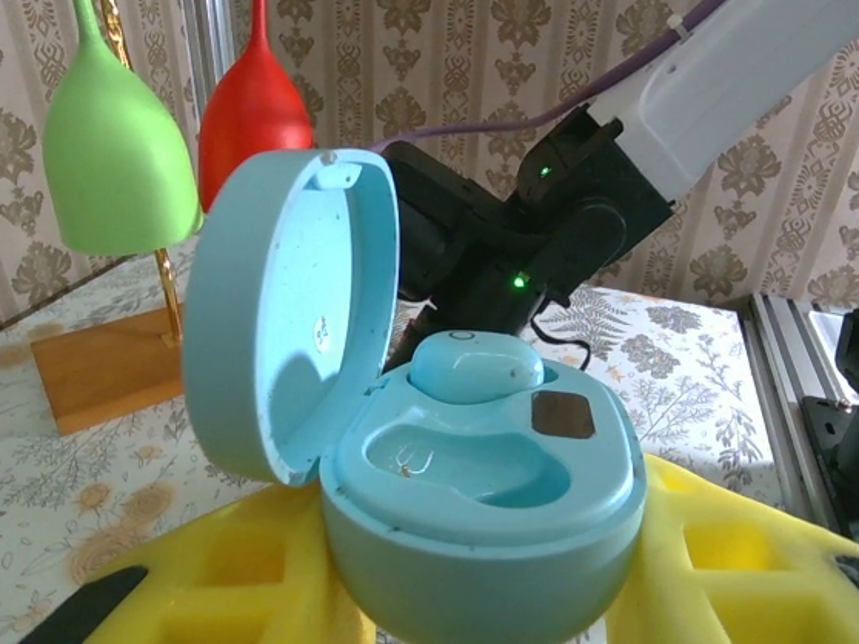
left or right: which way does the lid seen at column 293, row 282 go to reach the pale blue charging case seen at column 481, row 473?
right
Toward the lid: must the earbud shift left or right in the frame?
left
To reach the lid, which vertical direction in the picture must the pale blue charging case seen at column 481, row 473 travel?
up
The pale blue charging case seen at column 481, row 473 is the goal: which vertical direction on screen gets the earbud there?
down
